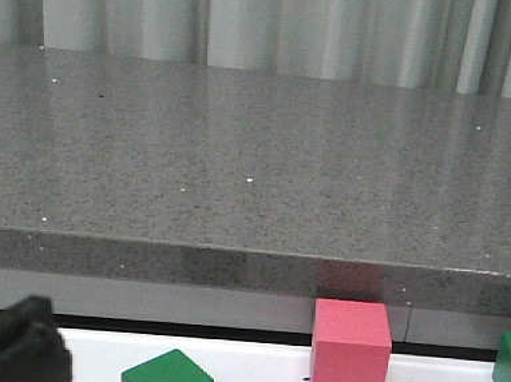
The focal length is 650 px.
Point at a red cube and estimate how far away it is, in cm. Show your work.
Pixel: (351, 343)
Opposite edges: (312, 348), (390, 355)
Span in pixels = √((390 − 312)² + (355 − 348)²) = 78 px
True span ≈ 6.1 cm
Distance = focal length × true span / span in pixels = 650 × 6.1 / 78 = 50.8 cm
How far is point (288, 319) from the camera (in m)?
0.591
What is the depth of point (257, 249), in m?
0.560
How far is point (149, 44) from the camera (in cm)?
112.1
